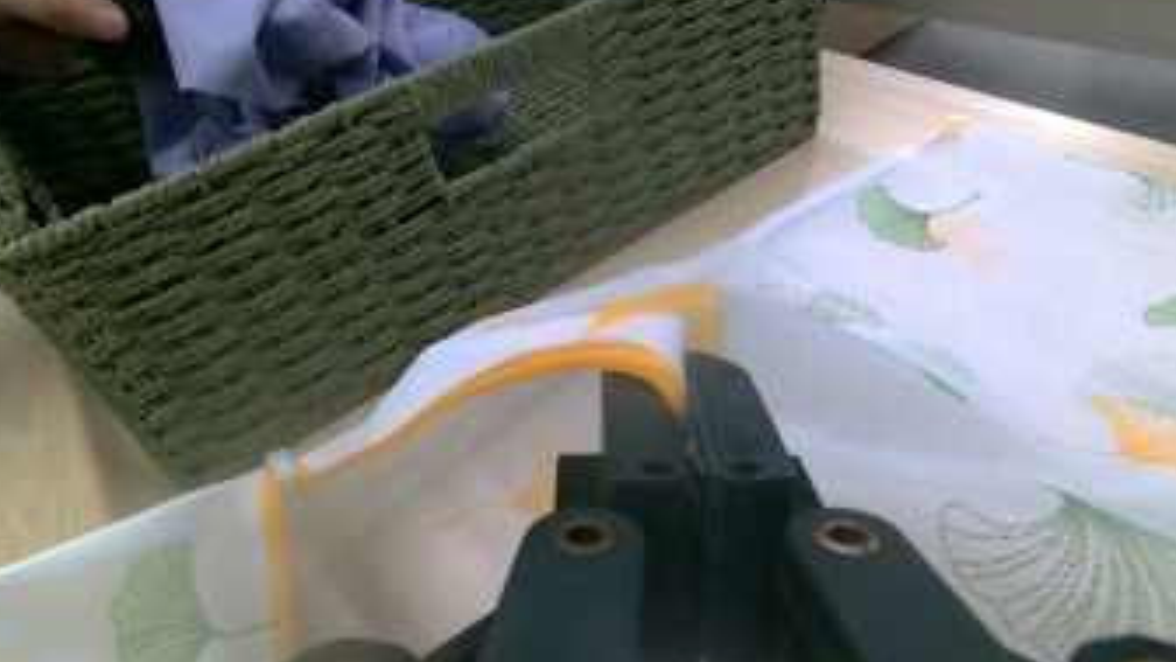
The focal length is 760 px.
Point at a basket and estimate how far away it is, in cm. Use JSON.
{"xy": [386, 264], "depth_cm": 31.3}
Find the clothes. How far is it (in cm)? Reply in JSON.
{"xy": [281, 29], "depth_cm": 35.0}
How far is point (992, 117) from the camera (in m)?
0.420
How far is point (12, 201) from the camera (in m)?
0.298
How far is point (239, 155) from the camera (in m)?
0.262
